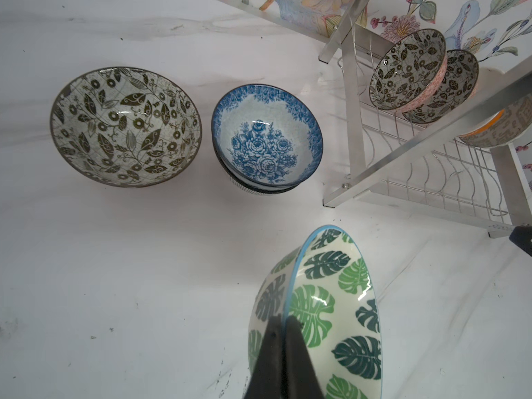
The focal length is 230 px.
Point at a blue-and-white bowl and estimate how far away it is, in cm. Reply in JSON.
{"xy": [267, 137], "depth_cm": 28.6}
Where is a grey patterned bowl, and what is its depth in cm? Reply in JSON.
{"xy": [125, 127], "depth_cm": 24.0}
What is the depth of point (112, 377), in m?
0.194
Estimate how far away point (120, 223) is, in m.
0.228
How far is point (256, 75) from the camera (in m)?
0.351
